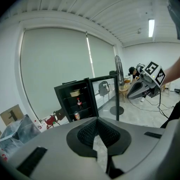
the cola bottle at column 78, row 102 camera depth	0.720 meters
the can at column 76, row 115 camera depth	0.691 meters
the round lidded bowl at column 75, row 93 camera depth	0.647 meters
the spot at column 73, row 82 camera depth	0.572 meters
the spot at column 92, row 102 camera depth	0.651 meters
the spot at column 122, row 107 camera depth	1.407 meters
